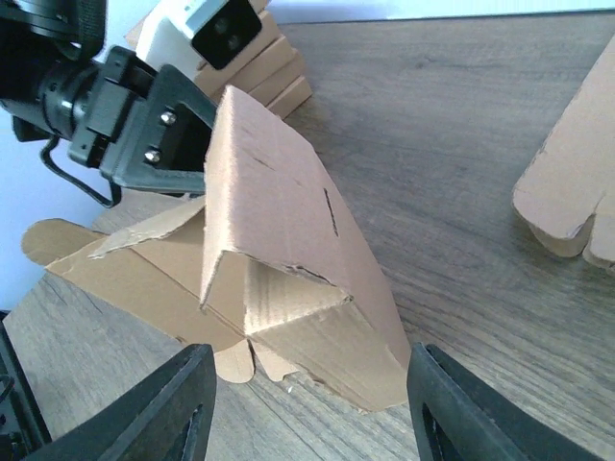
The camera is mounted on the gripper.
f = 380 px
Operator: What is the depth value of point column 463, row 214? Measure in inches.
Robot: 13.5
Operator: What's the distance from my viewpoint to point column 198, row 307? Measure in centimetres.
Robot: 28.6
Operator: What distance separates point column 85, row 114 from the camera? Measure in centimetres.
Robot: 19.1
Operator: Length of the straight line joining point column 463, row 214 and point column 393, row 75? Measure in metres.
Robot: 0.247
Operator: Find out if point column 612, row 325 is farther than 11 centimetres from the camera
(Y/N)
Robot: Y
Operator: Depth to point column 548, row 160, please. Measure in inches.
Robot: 12.8
